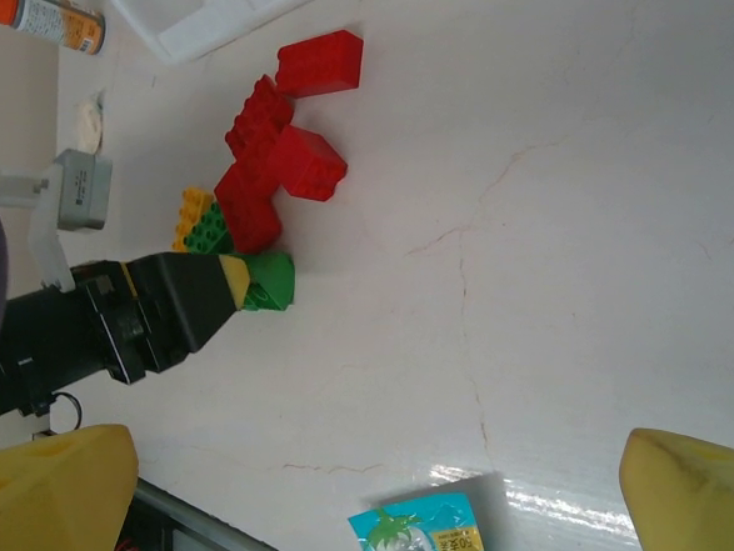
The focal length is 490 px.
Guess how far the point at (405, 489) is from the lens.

11.5 in

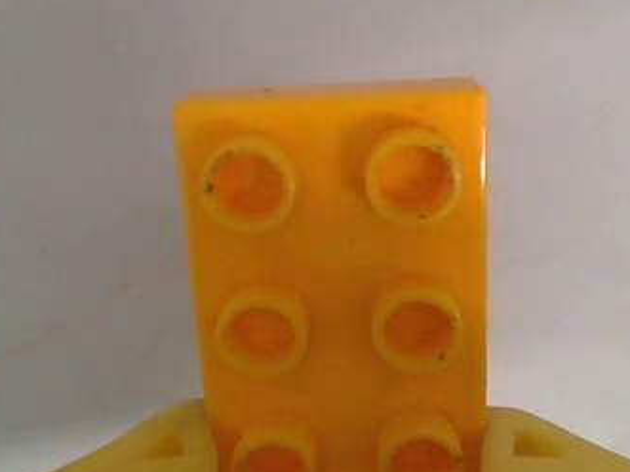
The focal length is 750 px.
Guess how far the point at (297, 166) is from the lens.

3.0 in

